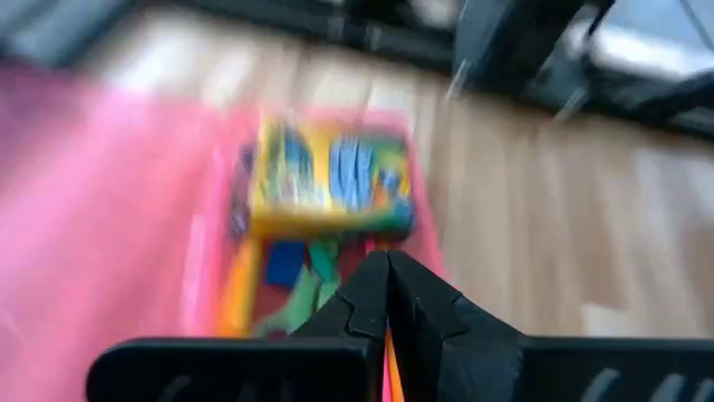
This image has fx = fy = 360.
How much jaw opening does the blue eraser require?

1.9 centimetres

